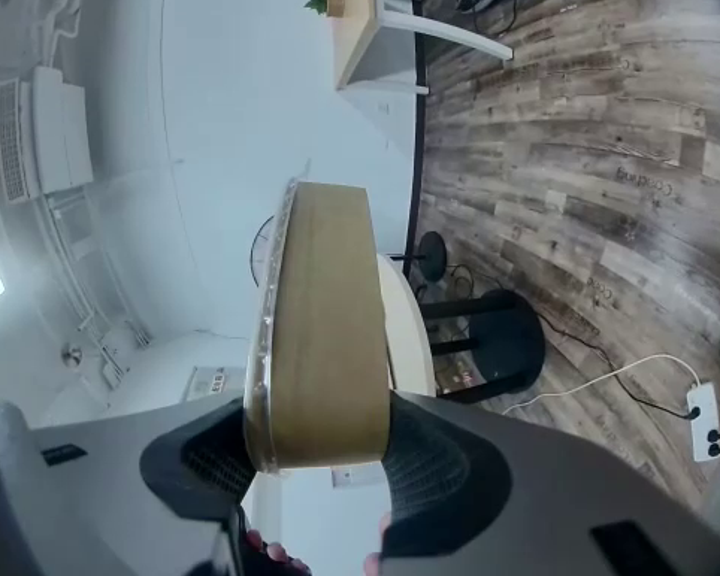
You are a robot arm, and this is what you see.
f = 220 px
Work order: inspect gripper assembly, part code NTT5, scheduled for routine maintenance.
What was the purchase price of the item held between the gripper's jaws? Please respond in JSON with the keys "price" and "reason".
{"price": null, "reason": "The price cannot be determined from the photo."}
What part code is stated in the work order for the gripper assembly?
NTT5
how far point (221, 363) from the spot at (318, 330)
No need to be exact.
8 ft.
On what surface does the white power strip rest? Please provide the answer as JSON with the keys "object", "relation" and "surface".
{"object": "white power strip", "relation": "on", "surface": "floor"}
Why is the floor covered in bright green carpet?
The floor is not covered in green carpet; it has a greyish-brown wood-plank appearance.
